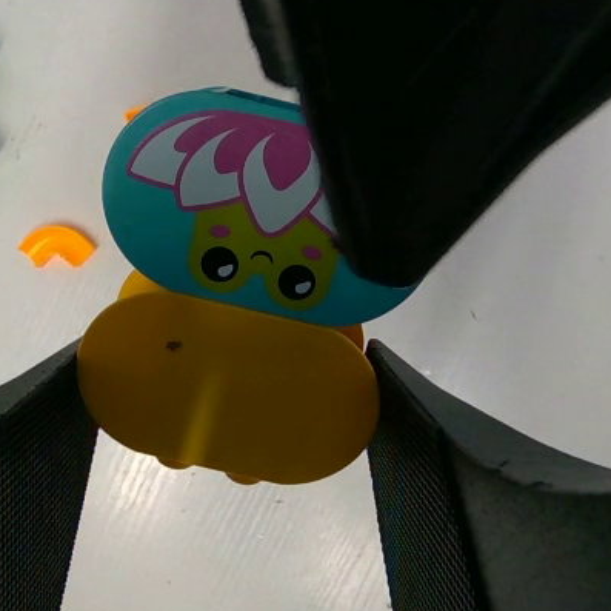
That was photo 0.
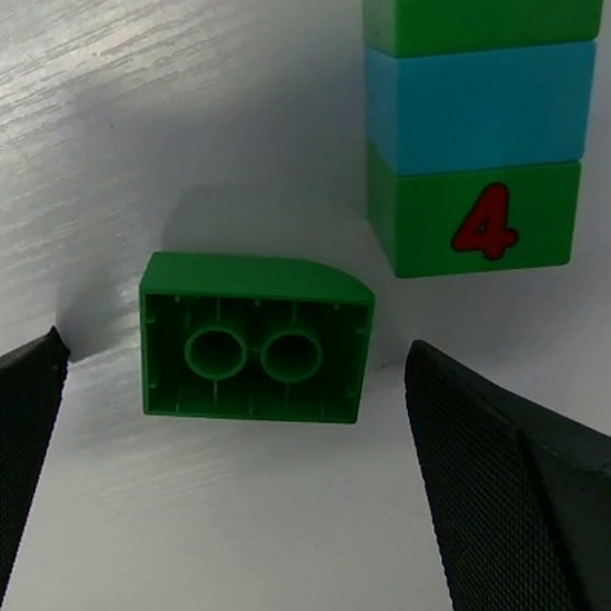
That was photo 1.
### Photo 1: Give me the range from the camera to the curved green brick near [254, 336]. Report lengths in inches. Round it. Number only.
5

